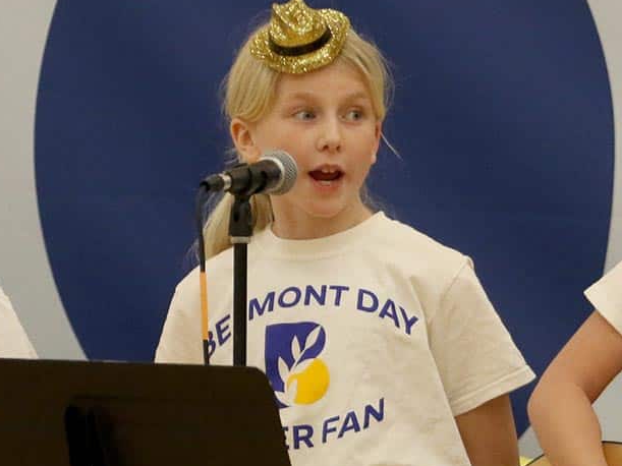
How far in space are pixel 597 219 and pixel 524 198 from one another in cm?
19

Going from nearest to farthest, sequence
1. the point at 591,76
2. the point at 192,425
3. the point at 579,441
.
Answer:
1. the point at 192,425
2. the point at 579,441
3. the point at 591,76

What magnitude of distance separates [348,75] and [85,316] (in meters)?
1.99

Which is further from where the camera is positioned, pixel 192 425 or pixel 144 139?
pixel 144 139

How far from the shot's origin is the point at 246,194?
19.5ft

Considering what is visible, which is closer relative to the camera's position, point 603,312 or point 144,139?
point 603,312

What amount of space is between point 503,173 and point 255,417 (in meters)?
3.43

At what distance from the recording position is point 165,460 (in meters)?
5.27

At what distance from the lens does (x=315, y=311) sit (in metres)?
6.99

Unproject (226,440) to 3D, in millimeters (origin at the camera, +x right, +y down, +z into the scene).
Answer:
(-108, 266, 5148)

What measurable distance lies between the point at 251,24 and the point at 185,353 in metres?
1.68

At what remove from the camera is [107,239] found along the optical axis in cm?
898

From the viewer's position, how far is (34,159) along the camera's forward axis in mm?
9058

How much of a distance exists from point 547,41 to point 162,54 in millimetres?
954

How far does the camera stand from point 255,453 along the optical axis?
5124 millimetres

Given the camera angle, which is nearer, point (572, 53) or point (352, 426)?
point (352, 426)

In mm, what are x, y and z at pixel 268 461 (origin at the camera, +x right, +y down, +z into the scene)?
(-55, 292, 5124)

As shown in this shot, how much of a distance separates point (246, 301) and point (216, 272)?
2.35ft

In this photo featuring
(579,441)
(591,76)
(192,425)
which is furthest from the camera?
(591,76)

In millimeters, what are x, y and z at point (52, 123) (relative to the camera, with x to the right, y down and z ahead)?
(-580, -246, 9026)

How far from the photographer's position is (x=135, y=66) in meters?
8.91

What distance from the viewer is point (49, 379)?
17.3 ft

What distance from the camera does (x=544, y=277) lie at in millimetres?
8436
